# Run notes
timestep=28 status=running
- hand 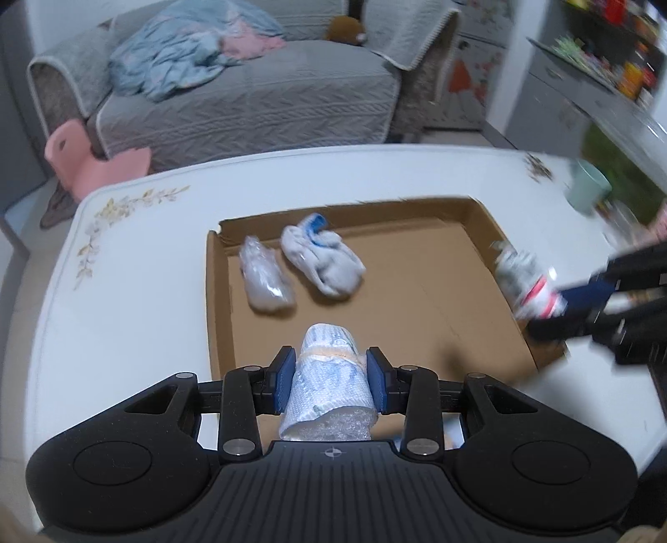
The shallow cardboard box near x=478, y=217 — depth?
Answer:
Estimated at 34.1 centimetres.
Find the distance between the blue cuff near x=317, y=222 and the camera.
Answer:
I'd say 31.0 centimetres.
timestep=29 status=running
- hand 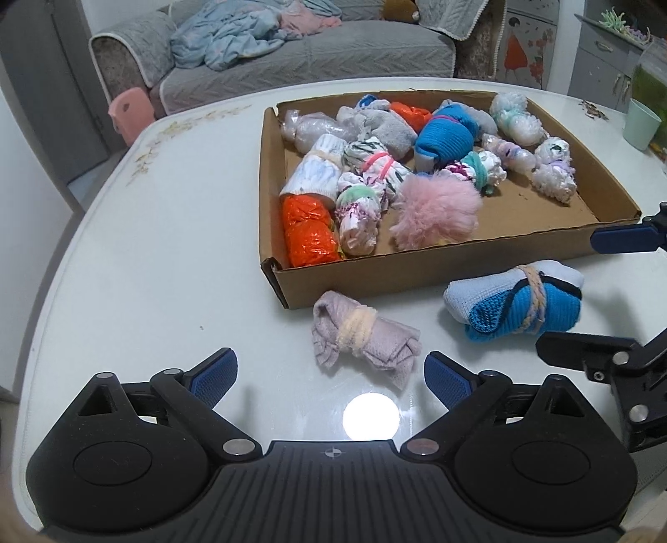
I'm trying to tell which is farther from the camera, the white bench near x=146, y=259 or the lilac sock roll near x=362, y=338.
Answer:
My answer is the white bench.
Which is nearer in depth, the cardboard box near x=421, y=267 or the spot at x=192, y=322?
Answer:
It's the cardboard box near x=421, y=267.
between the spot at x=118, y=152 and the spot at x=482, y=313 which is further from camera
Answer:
The spot at x=118, y=152 lies farther out.
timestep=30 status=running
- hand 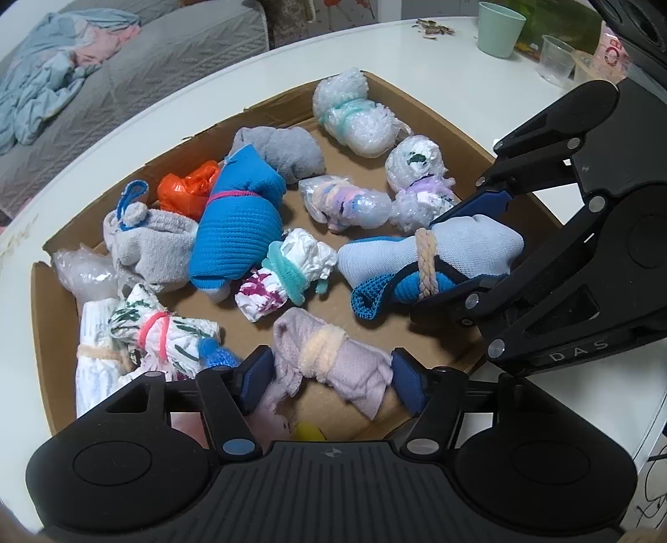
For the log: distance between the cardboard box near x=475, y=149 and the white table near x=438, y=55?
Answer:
I get 27.7 centimetres.
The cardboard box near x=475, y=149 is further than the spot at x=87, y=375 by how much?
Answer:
The cardboard box near x=475, y=149 is 3.7 centimetres farther back.
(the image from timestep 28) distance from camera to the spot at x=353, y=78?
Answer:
Somewhere near 91.2 centimetres.
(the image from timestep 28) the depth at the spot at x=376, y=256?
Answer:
Approximately 33.5 centimetres.
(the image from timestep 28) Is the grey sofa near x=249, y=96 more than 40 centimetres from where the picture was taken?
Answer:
Yep.
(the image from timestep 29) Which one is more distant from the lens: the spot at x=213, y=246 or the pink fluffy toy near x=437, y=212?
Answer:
Probably the spot at x=213, y=246.
